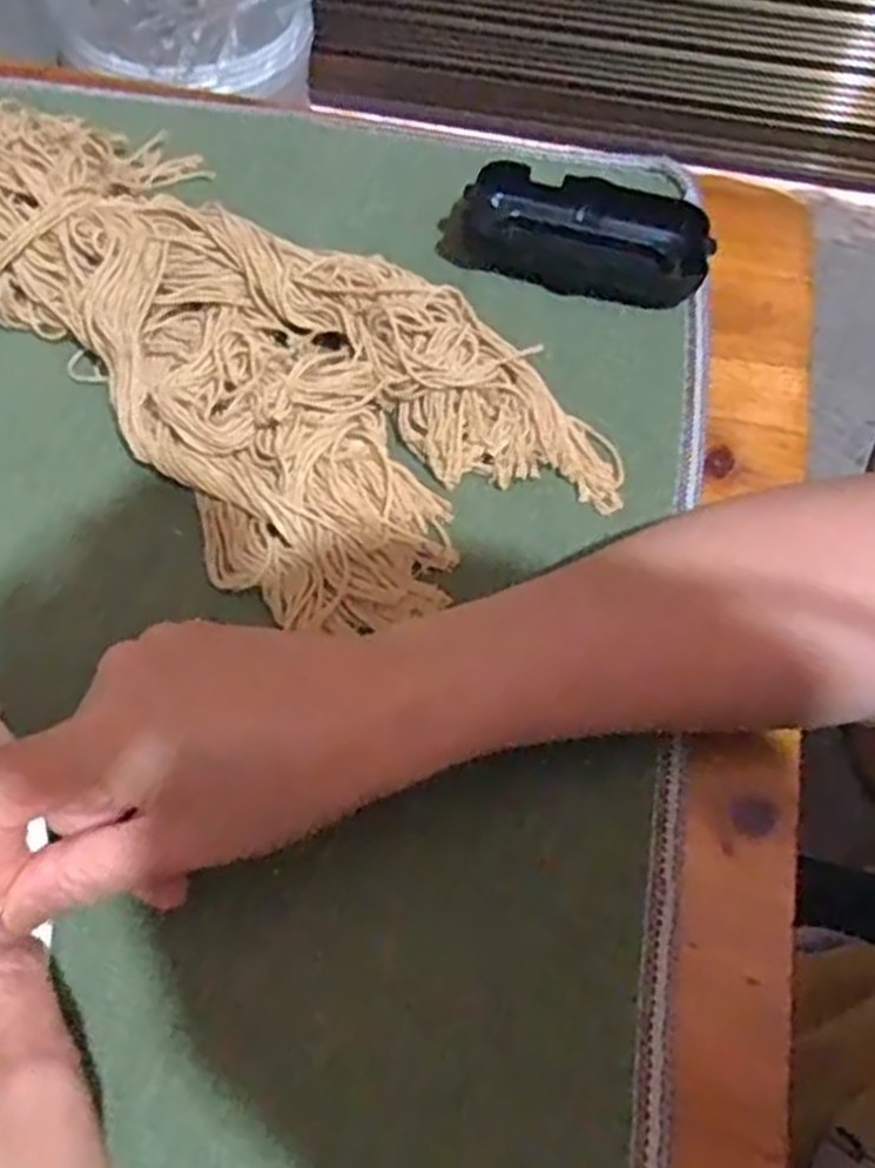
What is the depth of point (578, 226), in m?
0.42
